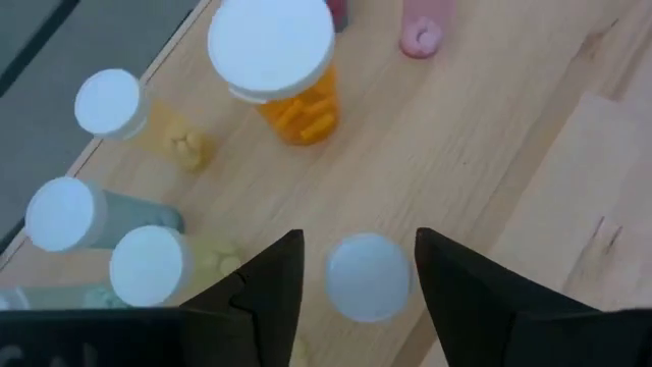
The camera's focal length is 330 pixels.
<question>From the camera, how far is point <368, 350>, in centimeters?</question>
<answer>around 15 cm</answer>
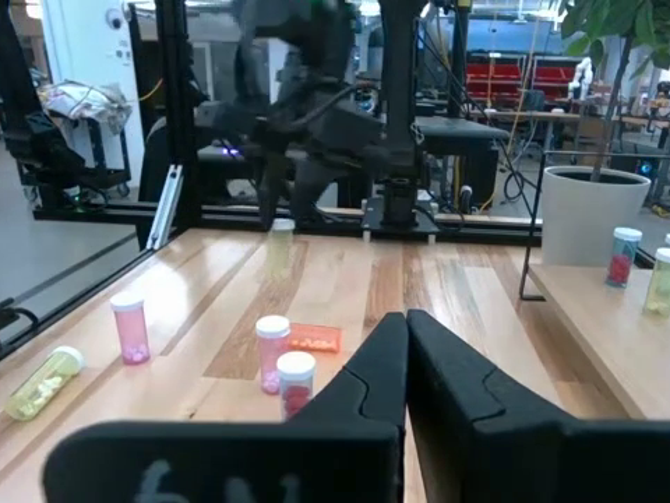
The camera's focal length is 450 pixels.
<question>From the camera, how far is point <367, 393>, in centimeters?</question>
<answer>around 7 cm</answer>
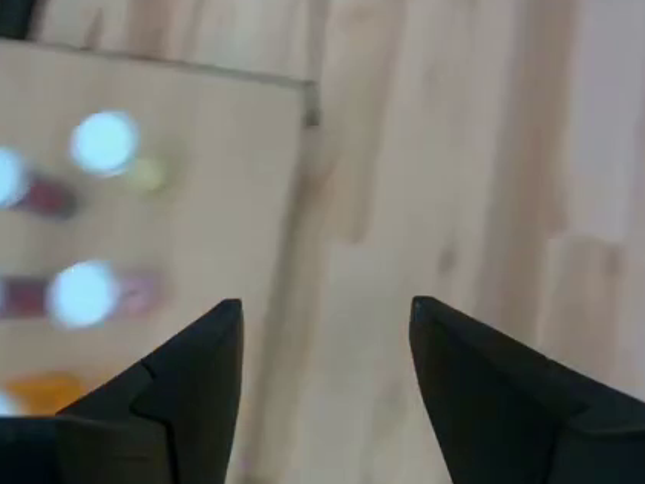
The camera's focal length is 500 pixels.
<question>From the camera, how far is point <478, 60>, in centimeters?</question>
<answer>around 32 cm</answer>
